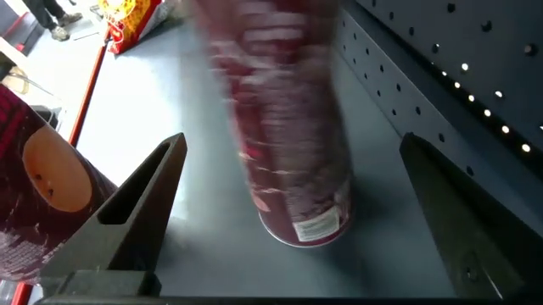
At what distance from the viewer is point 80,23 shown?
7.953ft

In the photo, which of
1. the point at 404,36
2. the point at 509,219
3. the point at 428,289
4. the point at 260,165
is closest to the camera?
the point at 509,219

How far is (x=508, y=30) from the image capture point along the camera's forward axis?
0.427 feet

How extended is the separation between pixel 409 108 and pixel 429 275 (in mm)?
107

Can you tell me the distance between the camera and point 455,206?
8.4cm

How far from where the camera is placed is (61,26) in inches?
98.30

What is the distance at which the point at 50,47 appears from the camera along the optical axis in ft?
7.508

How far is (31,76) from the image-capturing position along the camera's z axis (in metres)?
1.798

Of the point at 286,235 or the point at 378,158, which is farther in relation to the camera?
the point at 378,158

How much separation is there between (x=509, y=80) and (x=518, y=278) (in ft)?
0.376

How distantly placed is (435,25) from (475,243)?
0.148m

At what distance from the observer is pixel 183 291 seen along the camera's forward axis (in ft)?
0.592

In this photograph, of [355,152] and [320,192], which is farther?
[355,152]

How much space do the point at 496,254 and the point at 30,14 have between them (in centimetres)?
347.7

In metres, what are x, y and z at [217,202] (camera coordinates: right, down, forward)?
(-0.040, 0.038, 0.210)

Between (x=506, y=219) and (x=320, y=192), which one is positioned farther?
(x=320, y=192)

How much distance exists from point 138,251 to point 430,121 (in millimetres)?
174

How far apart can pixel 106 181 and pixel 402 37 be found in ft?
0.743

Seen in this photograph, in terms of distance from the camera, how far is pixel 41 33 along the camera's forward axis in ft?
8.171

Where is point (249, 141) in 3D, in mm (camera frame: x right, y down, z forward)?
(-9, -4, 113)

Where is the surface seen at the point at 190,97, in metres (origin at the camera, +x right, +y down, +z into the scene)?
(-0.083, -0.057, 0.289)

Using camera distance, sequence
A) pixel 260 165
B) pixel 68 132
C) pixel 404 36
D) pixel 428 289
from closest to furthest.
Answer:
pixel 260 165 → pixel 428 289 → pixel 404 36 → pixel 68 132

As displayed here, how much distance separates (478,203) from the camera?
81 mm
